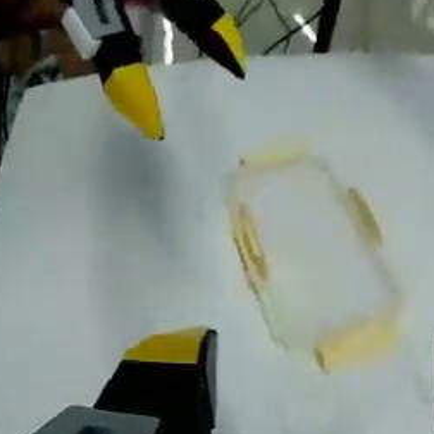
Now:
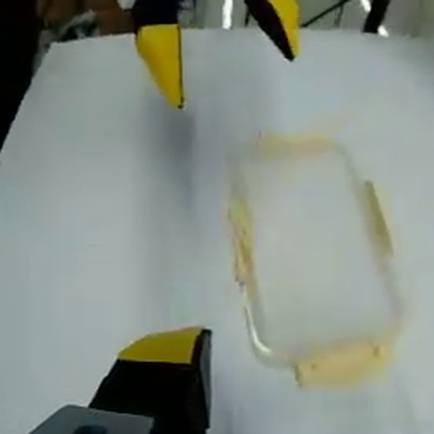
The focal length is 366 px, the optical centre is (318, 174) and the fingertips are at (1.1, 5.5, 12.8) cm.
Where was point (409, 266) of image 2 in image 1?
[398, 254]
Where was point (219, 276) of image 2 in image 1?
[230, 284]
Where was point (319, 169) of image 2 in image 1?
[302, 182]
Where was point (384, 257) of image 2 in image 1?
[377, 251]
